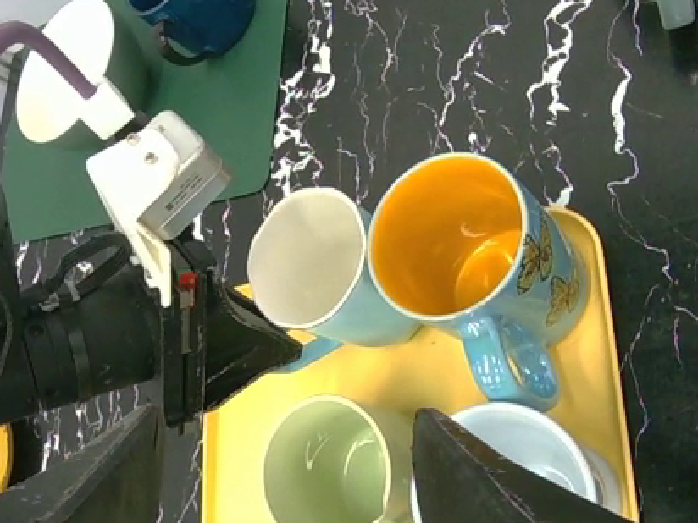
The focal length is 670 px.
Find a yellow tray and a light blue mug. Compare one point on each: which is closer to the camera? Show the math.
Yellow tray: at (414, 374), depth ≈ 44.3 cm
Light blue mug: at (309, 276), depth ≈ 38.2 cm
Compare the depths: 38.2 < 44.3
Closer: light blue mug
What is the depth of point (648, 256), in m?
0.38
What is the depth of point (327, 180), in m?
0.53
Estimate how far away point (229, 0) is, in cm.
58.9
